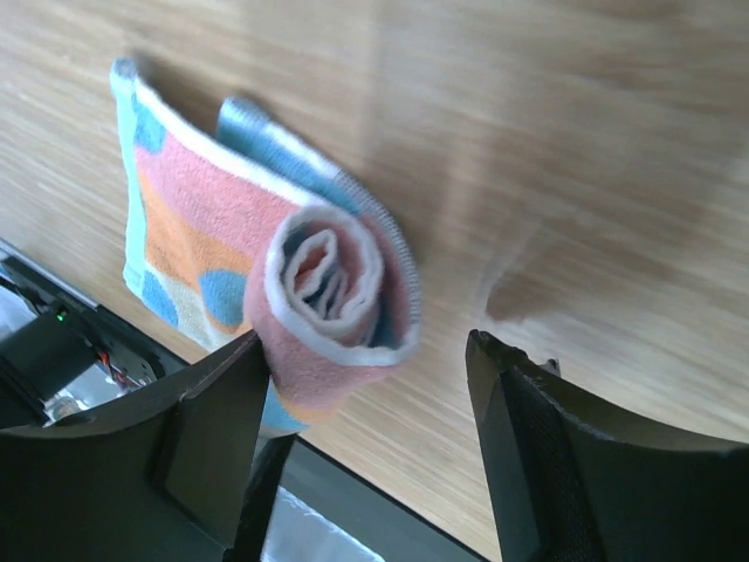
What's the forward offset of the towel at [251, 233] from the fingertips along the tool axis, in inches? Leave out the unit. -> 1.4
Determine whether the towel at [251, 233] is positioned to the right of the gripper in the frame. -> no
